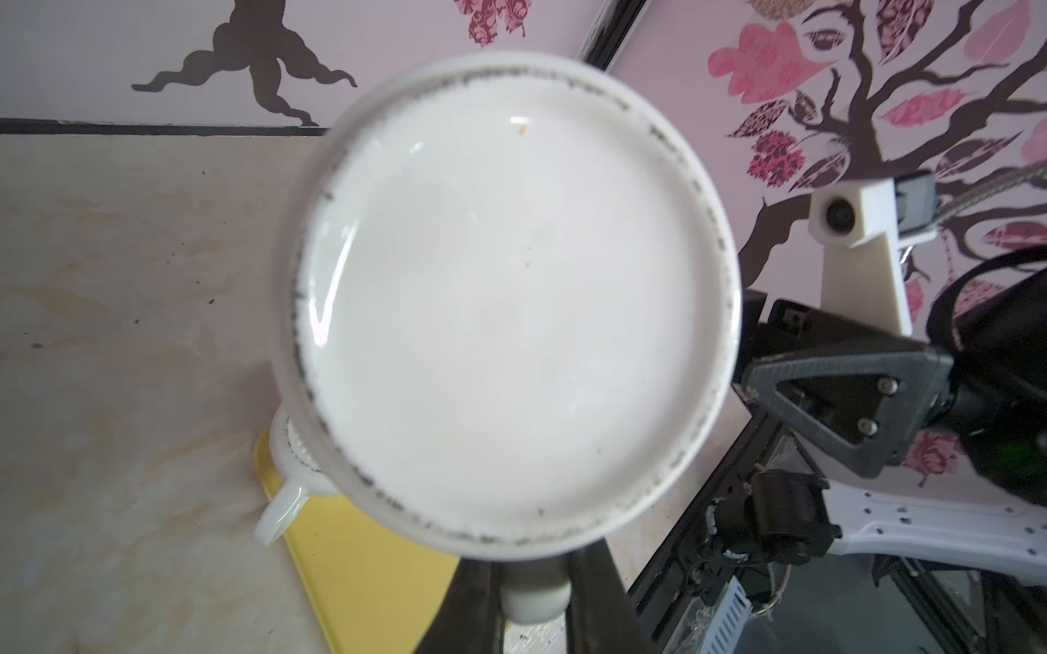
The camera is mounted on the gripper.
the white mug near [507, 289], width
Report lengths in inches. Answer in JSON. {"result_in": 2.9}
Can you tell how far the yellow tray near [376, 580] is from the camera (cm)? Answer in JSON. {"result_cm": 32.4}
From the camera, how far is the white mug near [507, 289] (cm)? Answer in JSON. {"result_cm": 6.0}
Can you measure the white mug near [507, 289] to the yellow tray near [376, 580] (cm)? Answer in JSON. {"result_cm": 37.1}
